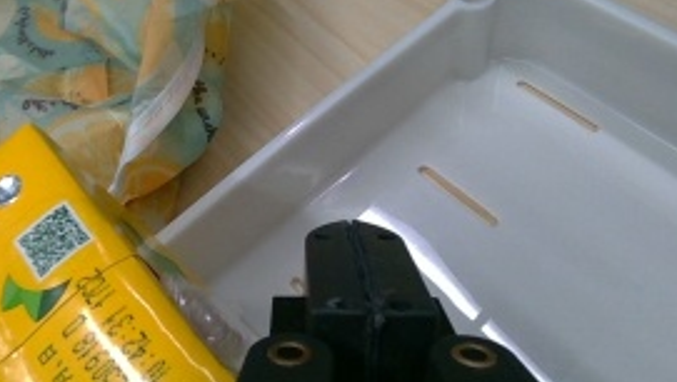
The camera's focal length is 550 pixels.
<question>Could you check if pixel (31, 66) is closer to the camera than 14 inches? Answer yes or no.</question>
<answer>Yes</answer>
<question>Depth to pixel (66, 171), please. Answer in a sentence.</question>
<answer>Relative to the camera, pixel (66, 171) sits at a depth of 3.3 inches.</answer>
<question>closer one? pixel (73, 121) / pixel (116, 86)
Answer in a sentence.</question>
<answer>Comparing how far pixel (73, 121) and pixel (116, 86) are from the camera, the nearer is pixel (73, 121).</answer>
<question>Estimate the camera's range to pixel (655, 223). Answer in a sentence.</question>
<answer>The depth of pixel (655, 223) is 7.4 inches.</answer>
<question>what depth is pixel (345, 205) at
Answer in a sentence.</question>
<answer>The range from the camera to pixel (345, 205) is 8.0 inches.</answer>
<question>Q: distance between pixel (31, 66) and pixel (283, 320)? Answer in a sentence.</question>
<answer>The segment joining pixel (31, 66) and pixel (283, 320) has a length of 9.3 inches.</answer>
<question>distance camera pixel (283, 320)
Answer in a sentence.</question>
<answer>Seen from the camera, pixel (283, 320) lies at a depth of 3.5 inches.</answer>
